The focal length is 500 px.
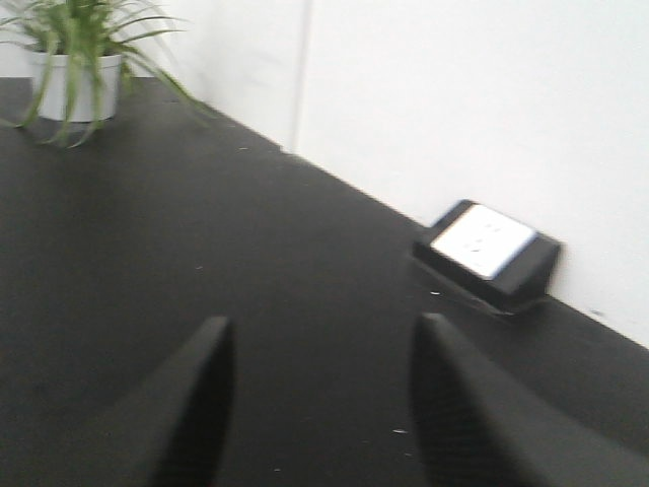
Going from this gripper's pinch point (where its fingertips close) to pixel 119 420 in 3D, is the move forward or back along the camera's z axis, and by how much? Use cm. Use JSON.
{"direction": "back", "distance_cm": 4.8}

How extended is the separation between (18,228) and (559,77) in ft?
2.126

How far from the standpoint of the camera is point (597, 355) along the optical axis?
0.521 meters

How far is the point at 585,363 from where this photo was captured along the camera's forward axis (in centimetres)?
50.7

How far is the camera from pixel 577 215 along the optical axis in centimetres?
57.0

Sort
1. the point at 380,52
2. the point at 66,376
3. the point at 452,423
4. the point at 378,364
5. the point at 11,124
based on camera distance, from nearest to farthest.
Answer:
1. the point at 452,423
2. the point at 66,376
3. the point at 378,364
4. the point at 380,52
5. the point at 11,124

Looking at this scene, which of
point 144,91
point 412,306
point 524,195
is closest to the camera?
point 412,306

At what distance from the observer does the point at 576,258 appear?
0.580m

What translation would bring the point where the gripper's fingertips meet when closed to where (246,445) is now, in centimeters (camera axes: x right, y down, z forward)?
(-5.8, 13.2, 25.3)

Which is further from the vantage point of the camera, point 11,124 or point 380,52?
point 11,124

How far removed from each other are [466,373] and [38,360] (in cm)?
43.4

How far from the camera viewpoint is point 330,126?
89.7cm

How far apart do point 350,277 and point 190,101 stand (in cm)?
84.7

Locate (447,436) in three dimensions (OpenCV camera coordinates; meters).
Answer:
(0.020, 0.034, 0.082)

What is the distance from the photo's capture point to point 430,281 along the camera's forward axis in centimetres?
61.7

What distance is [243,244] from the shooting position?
642mm

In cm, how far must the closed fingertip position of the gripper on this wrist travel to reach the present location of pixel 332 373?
34.6

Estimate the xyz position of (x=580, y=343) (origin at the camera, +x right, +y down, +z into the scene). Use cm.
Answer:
(26.9, 12.3, 53.6)

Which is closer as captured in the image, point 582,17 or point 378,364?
point 378,364

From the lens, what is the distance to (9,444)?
1.157 feet

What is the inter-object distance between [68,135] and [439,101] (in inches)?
26.19

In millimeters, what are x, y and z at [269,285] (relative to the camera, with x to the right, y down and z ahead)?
(-63, 66, 565)

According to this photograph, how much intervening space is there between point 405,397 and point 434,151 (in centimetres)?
39.0

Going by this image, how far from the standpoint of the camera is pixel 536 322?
1.845 ft

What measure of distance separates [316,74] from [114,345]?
0.610m

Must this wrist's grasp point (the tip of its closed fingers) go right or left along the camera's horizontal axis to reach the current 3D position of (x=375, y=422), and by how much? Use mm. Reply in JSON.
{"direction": "right", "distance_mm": 40}

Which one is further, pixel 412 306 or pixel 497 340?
pixel 412 306
